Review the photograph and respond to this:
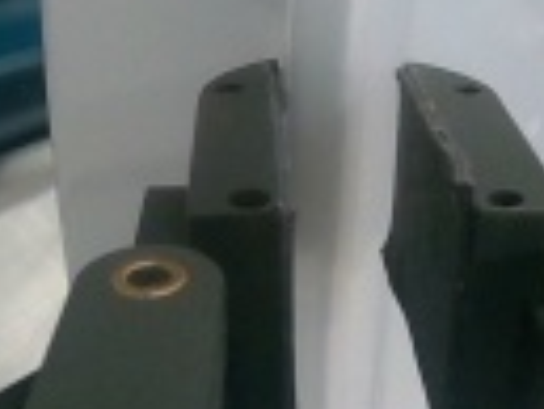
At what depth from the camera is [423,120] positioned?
0.096 metres

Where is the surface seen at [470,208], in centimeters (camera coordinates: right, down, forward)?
(1.8, 0.0, 8.1)

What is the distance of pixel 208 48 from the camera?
5.14 inches

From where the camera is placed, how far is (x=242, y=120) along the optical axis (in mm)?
98

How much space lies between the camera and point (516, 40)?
160 mm

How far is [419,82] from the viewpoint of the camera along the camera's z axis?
104 millimetres

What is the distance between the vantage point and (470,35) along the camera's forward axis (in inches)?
5.74

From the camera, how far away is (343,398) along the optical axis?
0.129 m

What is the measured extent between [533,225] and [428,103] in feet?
0.081

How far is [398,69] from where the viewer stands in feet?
0.355

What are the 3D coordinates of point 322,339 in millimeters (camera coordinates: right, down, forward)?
(7, 18, 125)

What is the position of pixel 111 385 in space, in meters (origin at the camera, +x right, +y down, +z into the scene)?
(-0.011, 0.012, 0.062)

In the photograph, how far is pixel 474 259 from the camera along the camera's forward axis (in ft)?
0.261
